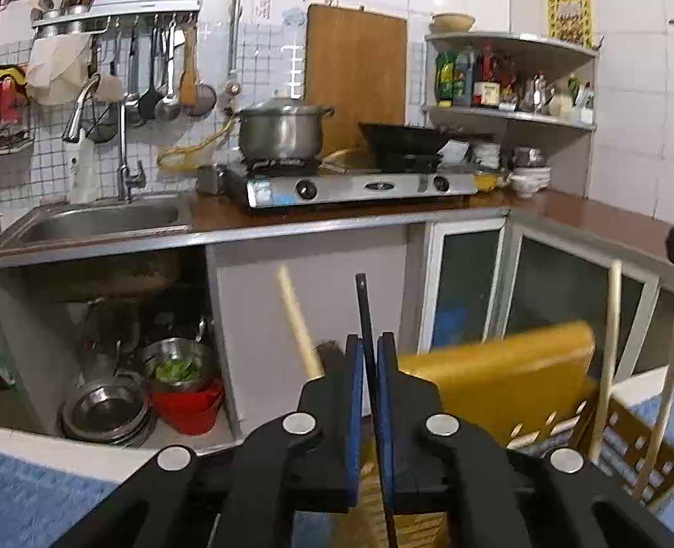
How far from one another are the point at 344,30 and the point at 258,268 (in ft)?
3.266

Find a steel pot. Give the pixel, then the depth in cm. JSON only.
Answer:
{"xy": [280, 131], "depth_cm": 101.1}

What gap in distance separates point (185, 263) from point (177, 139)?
523 millimetres

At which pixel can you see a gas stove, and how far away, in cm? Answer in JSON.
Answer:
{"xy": [356, 185], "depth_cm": 102.2}

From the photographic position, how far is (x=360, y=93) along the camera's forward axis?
4.690ft

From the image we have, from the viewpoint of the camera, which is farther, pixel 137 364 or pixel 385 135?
pixel 385 135

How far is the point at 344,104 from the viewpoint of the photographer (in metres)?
1.422

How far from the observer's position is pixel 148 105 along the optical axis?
1.062m

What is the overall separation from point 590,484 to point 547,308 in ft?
3.998

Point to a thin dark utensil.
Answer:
(374, 419)

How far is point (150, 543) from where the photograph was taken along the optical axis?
47mm

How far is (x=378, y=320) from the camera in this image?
1207mm

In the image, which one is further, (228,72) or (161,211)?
(228,72)

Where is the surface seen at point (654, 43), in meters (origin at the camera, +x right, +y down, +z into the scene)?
(1.192, -0.862, 0.958)

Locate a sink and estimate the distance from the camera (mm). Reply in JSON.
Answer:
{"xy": [104, 218], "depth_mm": 939}

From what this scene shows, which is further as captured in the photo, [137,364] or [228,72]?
[228,72]

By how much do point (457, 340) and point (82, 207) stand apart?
1302 millimetres

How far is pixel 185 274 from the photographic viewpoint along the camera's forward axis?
37.98 inches

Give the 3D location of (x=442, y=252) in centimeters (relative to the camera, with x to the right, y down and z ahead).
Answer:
(30.7, -6.1, 113.3)

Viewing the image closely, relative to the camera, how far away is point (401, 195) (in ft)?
3.532

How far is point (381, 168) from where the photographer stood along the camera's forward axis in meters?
1.202
